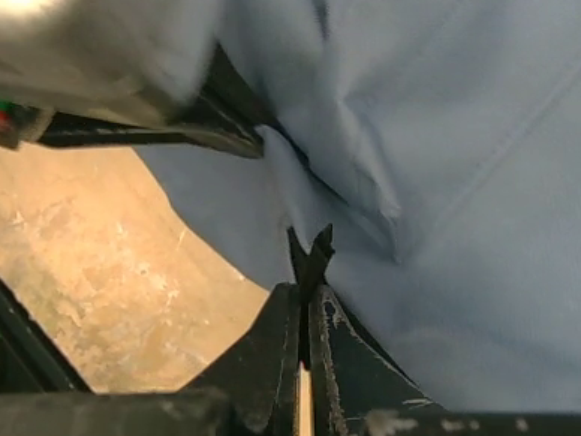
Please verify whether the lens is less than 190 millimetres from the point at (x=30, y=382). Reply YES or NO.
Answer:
NO.
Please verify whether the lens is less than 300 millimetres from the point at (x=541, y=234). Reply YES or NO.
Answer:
YES.
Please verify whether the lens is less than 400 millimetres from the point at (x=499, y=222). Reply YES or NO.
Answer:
YES.
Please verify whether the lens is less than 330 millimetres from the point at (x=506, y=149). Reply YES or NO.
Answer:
YES.
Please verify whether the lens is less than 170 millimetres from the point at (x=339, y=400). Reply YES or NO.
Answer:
YES.
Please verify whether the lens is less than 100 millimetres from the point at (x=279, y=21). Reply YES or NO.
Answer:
NO.
